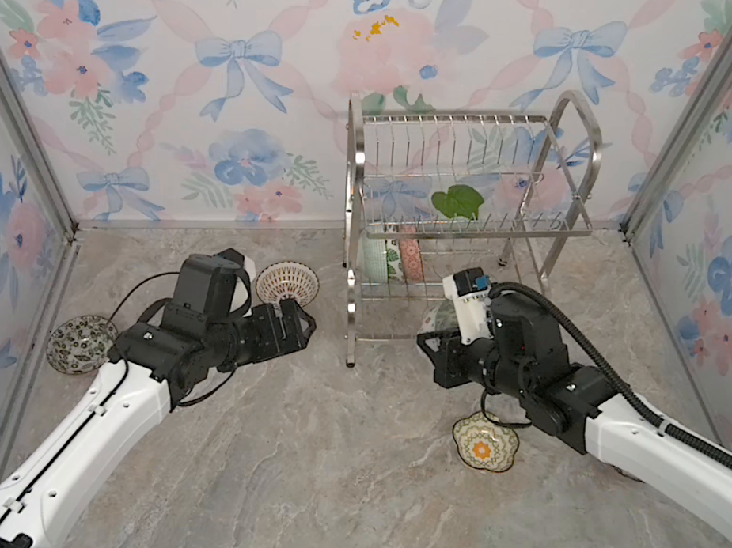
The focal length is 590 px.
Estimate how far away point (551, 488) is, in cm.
89.1
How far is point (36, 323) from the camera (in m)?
1.134
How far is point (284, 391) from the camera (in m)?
0.987
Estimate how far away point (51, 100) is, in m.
1.040
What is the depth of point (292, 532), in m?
0.846
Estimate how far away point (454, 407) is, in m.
0.973
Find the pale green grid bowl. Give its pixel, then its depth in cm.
(372, 249), 101.8 cm
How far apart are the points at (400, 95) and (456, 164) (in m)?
0.197
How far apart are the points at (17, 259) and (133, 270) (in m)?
0.205
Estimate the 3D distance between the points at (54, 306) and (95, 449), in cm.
72.7
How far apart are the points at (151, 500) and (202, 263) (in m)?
0.445
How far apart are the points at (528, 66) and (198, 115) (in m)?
0.581
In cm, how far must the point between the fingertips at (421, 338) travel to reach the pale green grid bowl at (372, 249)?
23.2
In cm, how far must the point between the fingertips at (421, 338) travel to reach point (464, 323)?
10.6
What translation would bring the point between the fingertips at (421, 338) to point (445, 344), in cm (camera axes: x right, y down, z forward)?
1.0, -0.2, -11.0
